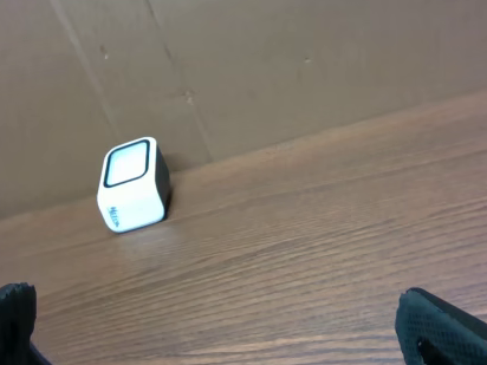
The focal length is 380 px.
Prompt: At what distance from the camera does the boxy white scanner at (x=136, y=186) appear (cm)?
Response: 52.4 centimetres

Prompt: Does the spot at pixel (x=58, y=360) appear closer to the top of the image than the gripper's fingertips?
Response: no

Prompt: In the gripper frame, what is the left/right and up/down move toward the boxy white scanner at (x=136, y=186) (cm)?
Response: left 11.0 centimetres / down 17.2 centimetres

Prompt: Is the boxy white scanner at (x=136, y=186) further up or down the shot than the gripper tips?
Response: up

